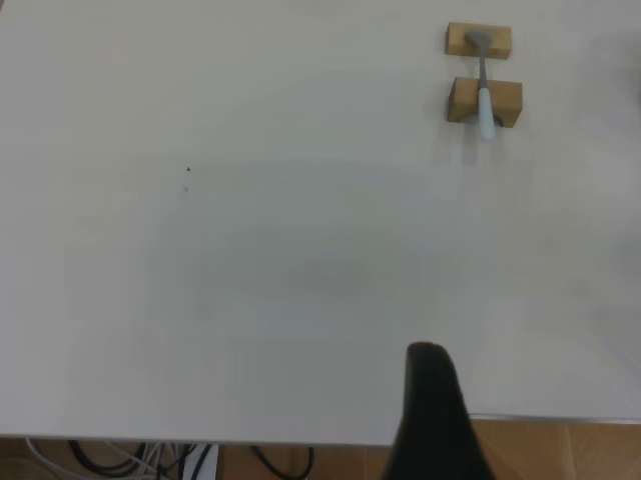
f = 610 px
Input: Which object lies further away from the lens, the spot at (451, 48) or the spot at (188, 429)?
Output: The spot at (451, 48)
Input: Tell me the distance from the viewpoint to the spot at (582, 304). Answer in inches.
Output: Approx. 19.9 inches
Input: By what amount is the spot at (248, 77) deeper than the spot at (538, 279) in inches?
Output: Approx. 3.4 inches
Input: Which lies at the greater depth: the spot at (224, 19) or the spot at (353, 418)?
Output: The spot at (224, 19)
